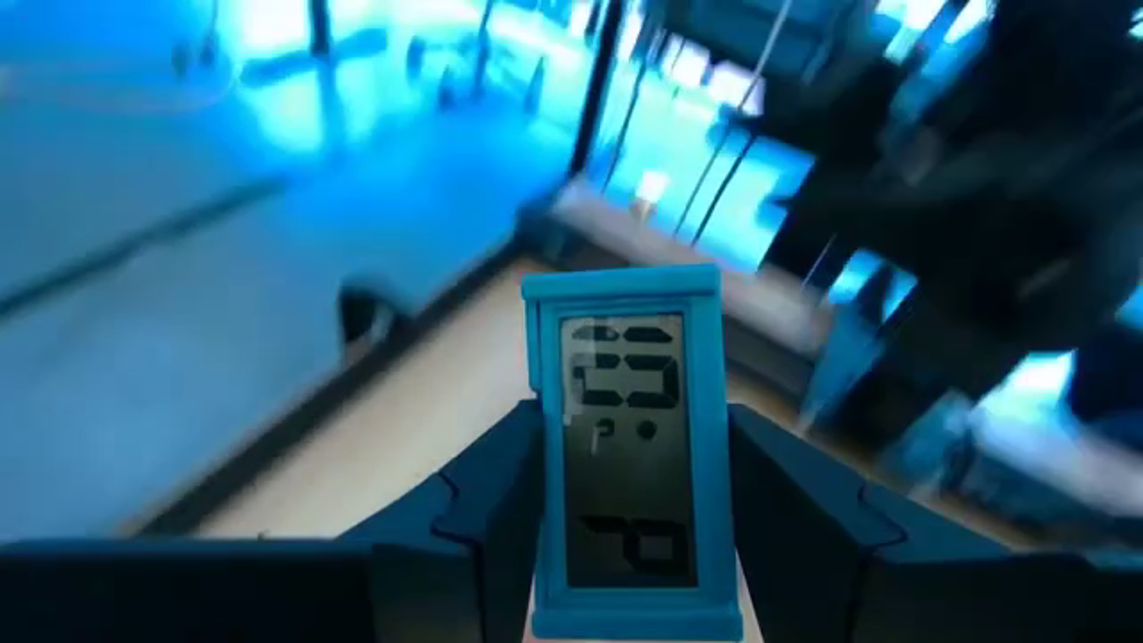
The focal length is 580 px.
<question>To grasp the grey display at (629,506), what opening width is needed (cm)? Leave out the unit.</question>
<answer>2.0</answer>
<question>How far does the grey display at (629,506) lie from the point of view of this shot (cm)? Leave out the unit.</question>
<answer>9.5</answer>
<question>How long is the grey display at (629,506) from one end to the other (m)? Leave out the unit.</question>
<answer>0.044</answer>
